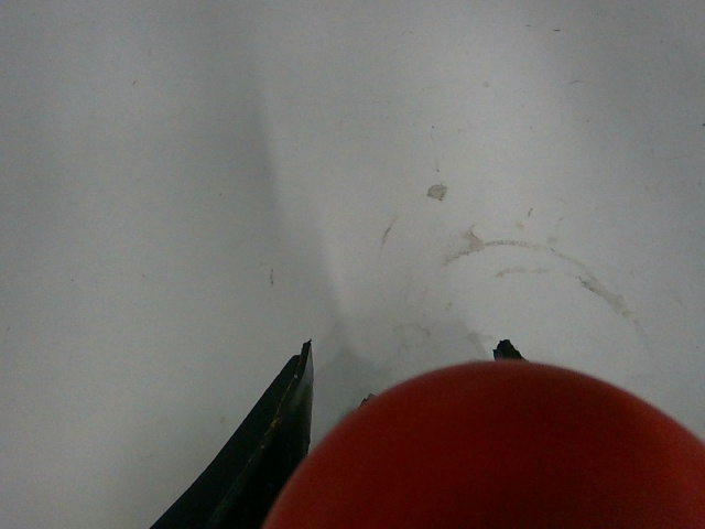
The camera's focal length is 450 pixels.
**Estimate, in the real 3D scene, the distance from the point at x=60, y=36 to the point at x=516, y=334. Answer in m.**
About 0.156m, straight-line.

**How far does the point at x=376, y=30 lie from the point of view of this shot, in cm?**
13.3cm.

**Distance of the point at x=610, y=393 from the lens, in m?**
0.061m.

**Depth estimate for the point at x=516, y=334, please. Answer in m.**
I'd estimate 0.100m.

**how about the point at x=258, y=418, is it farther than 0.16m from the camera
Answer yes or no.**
No.

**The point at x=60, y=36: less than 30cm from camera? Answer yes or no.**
Yes.

